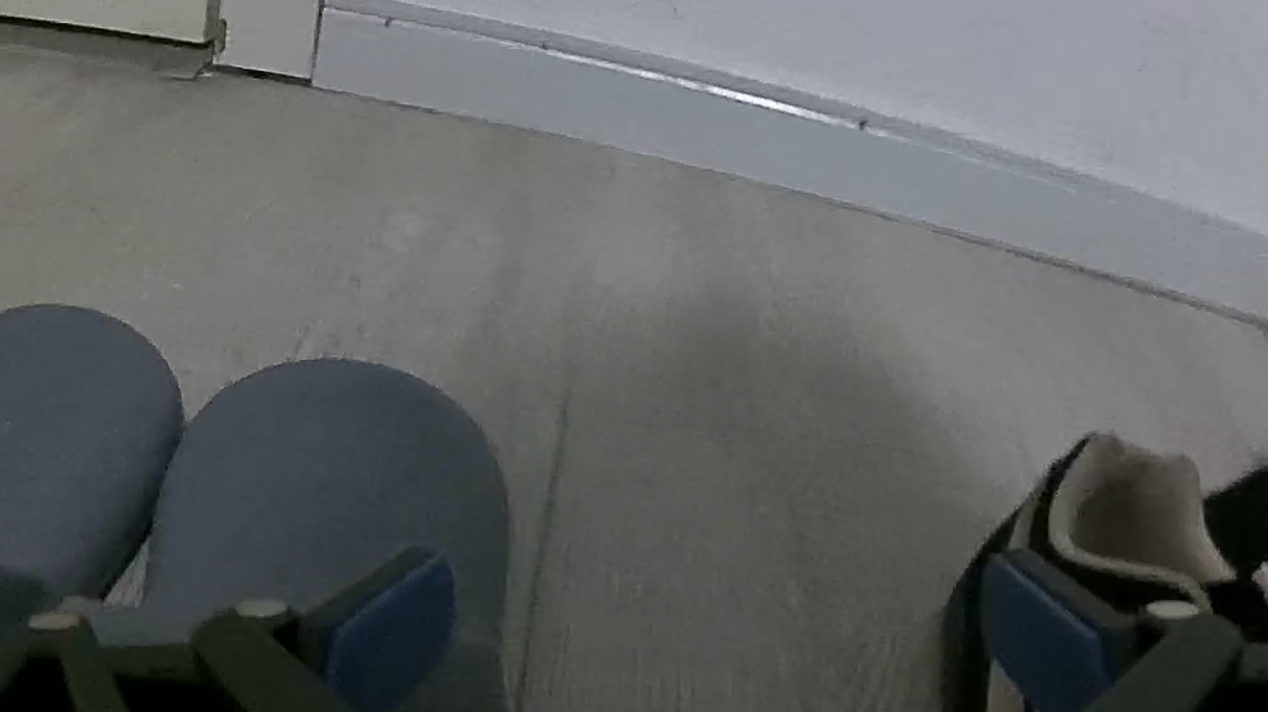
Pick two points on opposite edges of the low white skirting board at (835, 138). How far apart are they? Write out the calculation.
Real size ≈ 5.5 cm
Edges: (821, 197), (844, 106)
Size in pixels = √((844 − 821)² + (197 − 106)²) = 94 px
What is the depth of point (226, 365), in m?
0.312
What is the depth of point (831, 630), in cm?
29.2
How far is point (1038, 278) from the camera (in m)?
0.560
